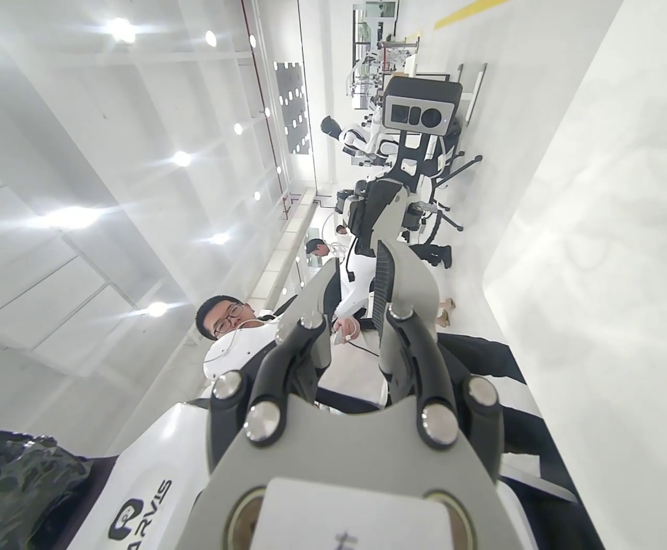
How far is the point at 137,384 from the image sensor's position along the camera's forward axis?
3.541 metres

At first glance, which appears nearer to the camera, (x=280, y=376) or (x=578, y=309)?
(x=280, y=376)

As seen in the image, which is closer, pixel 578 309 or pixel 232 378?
pixel 232 378

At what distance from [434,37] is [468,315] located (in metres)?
4.312

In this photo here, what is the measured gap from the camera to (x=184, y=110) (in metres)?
3.958

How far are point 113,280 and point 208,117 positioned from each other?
322.8cm

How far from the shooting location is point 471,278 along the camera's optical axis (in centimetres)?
207.2

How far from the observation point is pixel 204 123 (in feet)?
14.129

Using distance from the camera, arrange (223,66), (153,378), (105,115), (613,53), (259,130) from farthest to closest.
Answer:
(259,130) → (223,66) → (153,378) → (105,115) → (613,53)

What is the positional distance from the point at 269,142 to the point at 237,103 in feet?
3.979

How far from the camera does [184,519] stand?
27.8 cm

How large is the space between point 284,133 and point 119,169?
13.867ft

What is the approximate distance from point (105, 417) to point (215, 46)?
6396 millimetres

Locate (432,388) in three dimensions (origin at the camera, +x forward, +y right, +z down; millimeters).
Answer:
(66, 22, 37)

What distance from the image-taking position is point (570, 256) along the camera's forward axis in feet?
1.088

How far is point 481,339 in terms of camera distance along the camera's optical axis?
968 mm

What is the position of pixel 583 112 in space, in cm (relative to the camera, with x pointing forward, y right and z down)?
(32.7, 32.5, -20.5)

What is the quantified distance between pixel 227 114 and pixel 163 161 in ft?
6.107

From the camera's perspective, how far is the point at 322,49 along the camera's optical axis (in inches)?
214.96

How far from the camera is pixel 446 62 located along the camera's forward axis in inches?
118.76

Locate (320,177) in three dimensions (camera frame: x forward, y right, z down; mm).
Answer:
(6987, -987, -2409)

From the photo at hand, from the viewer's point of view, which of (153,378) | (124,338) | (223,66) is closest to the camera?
(124,338)
